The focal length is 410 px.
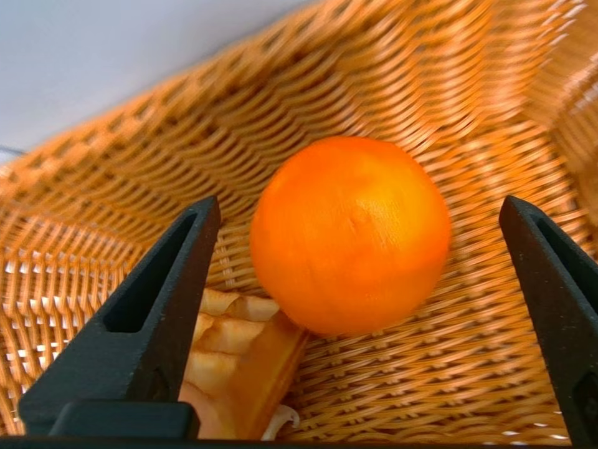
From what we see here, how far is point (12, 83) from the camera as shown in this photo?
0.423 ft

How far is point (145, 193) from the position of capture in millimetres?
193

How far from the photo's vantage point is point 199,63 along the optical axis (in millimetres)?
144

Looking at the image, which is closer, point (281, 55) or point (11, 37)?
point (11, 37)

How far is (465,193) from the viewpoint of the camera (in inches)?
7.56

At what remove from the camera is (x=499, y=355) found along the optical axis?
0.180 m

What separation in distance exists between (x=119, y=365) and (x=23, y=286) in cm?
16.0

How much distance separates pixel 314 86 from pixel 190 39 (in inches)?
1.88

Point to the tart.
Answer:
(240,349)

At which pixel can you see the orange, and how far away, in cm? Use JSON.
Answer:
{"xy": [352, 234], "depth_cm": 13.4}

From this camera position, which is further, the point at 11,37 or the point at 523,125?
the point at 523,125

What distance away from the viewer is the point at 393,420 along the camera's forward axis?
0.194 metres

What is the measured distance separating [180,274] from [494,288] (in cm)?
15.1

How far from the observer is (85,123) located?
0.521 feet

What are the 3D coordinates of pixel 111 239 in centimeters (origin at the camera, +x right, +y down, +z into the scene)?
(-10.0, 0.8, 22.3)

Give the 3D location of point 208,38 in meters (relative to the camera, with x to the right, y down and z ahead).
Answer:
(-0.029, -0.061, 0.133)

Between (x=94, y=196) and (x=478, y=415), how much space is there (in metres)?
0.201

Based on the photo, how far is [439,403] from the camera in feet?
0.612
